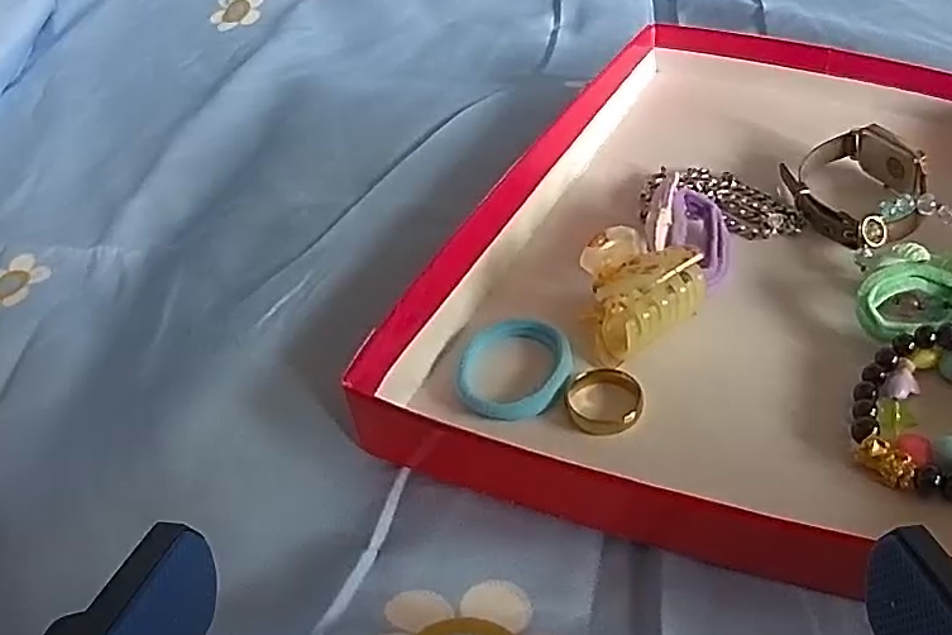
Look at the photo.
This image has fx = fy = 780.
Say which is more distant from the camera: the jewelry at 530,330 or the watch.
the watch
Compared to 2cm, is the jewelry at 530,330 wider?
yes
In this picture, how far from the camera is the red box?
~39.8cm
